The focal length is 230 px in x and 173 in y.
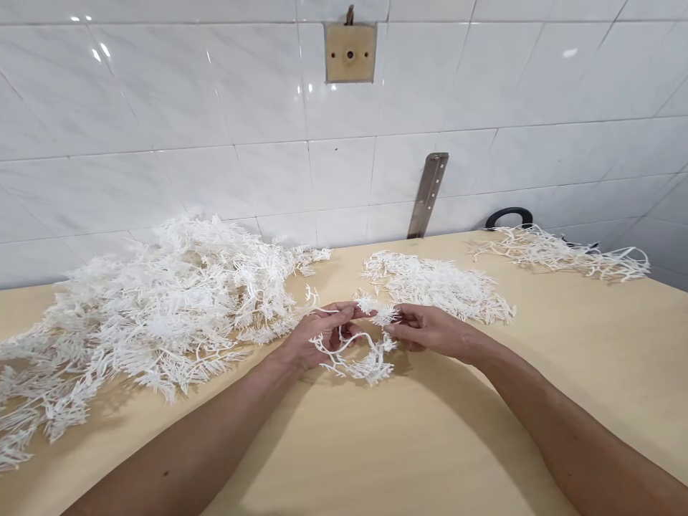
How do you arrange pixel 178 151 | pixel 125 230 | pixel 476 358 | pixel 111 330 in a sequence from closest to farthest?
pixel 476 358 → pixel 111 330 → pixel 178 151 → pixel 125 230

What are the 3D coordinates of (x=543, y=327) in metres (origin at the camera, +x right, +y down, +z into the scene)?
(0.338, 0.158, 0.437)

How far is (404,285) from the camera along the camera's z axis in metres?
0.507

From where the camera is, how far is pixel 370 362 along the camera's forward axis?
1.001ft

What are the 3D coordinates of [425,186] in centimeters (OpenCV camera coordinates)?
(20.5, -24.4, 62.2)

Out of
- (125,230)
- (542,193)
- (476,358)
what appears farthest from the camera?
(542,193)

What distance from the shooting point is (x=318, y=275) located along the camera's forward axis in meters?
0.541

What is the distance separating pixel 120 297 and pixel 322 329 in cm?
37.3

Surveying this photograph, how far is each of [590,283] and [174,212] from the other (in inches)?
36.94

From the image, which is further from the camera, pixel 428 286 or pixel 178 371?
pixel 428 286

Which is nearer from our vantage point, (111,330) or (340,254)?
(111,330)

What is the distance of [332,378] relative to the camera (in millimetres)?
329

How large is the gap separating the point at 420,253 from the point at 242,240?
18.25 inches

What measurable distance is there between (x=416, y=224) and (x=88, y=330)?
81.4cm

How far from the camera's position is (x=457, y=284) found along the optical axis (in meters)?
0.493

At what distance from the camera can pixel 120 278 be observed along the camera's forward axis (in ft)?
1.210

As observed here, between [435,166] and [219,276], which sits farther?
[435,166]

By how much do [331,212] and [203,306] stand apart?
16.71 inches

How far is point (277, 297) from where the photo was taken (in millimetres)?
435

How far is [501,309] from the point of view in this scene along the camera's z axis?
18.38 inches

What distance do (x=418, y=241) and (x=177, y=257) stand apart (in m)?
0.625

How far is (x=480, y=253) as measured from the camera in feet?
2.107

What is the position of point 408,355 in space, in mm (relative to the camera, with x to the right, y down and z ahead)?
(98, 201, 368)
